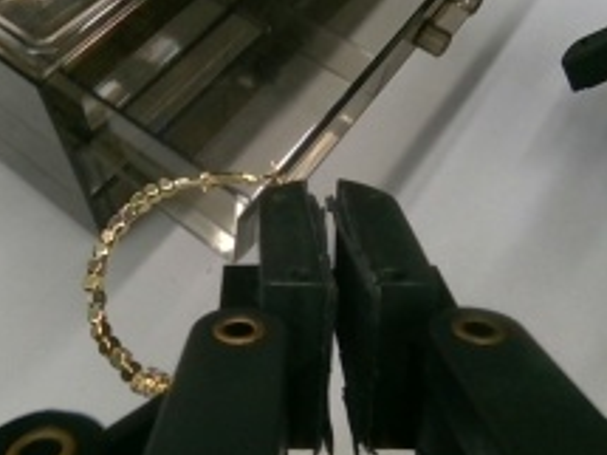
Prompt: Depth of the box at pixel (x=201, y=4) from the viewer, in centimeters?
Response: about 21 cm

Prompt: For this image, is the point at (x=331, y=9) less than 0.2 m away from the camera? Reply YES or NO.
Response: NO

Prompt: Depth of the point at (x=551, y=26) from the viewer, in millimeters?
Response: about 338 mm

